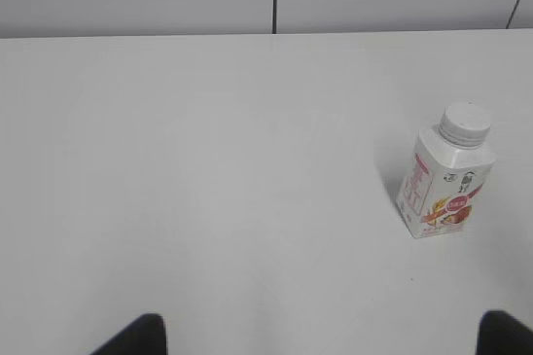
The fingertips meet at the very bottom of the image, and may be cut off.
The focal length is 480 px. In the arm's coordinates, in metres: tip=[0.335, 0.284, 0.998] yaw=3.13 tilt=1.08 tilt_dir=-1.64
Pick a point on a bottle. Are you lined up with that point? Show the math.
Bottle: pixel (444, 182)
Where the gripper would land if lowered vertically: below the picture
Gap right in the picture ~ 0.111 m
Gap up in the picture ~ 0.199 m
Picture right, in the arm's axes = (cos(yaw), sin(yaw)) = (cos(3.13), sin(3.13)) = (-1.000, 0.012)
Picture up, in the arm's axes = (-sin(yaw), cos(yaw)) = (-0.012, -1.000)
Move = gap right * picture right + gap up * picture up = 0.111 * (-1.000, 0.012) + 0.199 * (-0.012, -1.000) = (-0.113, -0.198) m
Target = tip + move = (0.335, 0.284) + (-0.113, -0.198) = (0.222, 0.086) m
Distance to move = sqrt((-0.113)**2 + (-0.198)**2) = 0.228 m
Lined up (within 0.02 m)? 0.228 >= 0.02, so no
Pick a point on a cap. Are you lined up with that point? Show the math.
Cap: pixel (463, 124)
Where the gripper would land if lowered vertically: below the picture
Gap right in the picture ~ 0.113 m
Gap up in the picture ~ 0.214 m
Picture right, in the arm's axes = (cos(yaw), sin(yaw)) = (cos(3.13), sin(3.13)) = (-1.000, 0.012)
Picture up, in the arm's axes = (-sin(yaw), cos(yaw)) = (-0.012, -1.000)
Move = gap right * picture right + gap up * picture up = 0.113 * (-1.000, 0.012) + 0.214 * (-0.012, -1.000) = (-0.116, -0.213) m
Target = tip + move = (0.335, 0.284) + (-0.116, -0.213) = (0.219, 0.071) m
Distance to move = sqrt((-0.116)**2 + (-0.213)**2) = 0.243 m
Lined up (within 0.02 m)? 0.243 >= 0.02, so no
